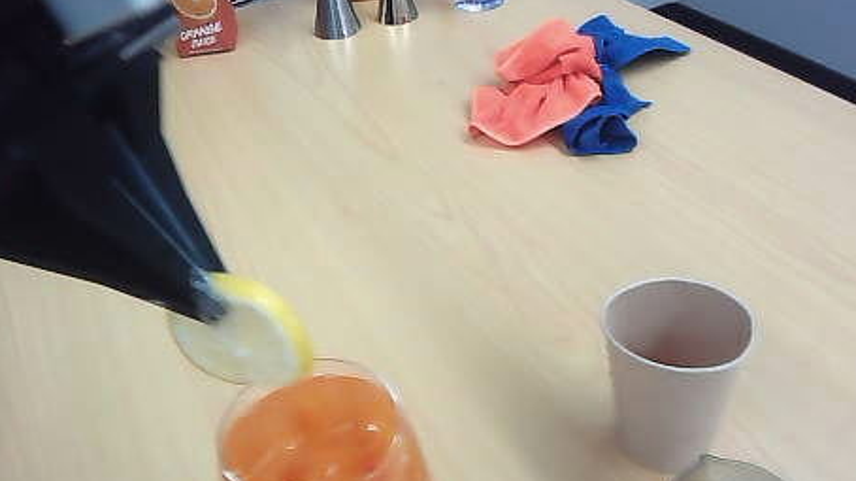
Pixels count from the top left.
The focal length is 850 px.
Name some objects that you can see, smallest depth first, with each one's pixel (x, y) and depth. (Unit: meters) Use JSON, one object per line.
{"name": "paper cup", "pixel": [675, 346], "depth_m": 0.496}
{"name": "blue cloth", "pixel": [600, 129], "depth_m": 0.754}
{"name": "orange cloth", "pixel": [553, 74], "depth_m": 0.801}

